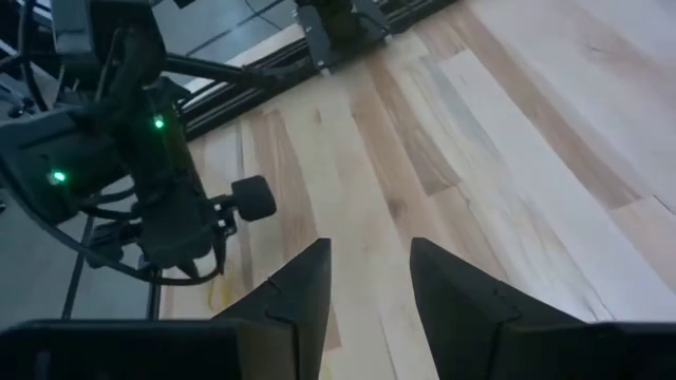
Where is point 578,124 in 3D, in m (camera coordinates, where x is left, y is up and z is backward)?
(-0.242, 0.069, -0.344)

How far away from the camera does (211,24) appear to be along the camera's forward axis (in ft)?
9.880

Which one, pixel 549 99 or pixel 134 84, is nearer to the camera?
pixel 134 84

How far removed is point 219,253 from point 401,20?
1.399ft

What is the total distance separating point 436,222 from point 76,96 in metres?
0.332

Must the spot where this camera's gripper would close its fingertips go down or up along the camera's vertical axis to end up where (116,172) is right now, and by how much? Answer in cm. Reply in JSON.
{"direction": "up", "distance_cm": 3.5}

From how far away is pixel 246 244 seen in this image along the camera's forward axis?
434 mm

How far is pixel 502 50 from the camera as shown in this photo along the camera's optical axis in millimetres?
430

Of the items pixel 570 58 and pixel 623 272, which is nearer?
pixel 623 272

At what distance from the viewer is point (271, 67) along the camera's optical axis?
58.2cm

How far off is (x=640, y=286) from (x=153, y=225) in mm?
395

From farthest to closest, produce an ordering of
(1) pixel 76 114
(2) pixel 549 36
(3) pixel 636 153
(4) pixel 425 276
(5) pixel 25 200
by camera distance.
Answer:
(2) pixel 549 36 → (3) pixel 636 153 → (1) pixel 76 114 → (5) pixel 25 200 → (4) pixel 425 276

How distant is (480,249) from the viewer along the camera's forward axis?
0.322m

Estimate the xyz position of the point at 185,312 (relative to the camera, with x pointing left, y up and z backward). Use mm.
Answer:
(189, -148, -417)

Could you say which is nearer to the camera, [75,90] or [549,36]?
[75,90]

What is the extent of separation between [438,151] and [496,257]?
136 mm

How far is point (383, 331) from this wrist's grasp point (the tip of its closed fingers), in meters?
0.240

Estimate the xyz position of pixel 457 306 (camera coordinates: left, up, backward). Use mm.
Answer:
(-25, -24, -73)

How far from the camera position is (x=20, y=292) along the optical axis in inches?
79.49

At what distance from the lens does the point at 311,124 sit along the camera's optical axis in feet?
1.641

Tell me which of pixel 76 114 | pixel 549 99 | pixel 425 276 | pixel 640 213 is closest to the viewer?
pixel 425 276

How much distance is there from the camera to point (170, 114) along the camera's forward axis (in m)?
0.298

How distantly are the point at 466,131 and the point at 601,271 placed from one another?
0.623 feet

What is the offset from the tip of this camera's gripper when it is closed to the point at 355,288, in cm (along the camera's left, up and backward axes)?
(-0.6, -8.0, -24.1)

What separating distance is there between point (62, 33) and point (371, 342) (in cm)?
35.2

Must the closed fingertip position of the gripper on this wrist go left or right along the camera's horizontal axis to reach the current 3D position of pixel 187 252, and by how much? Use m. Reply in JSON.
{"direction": "left", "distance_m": 0.141}

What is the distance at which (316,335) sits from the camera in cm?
7.9
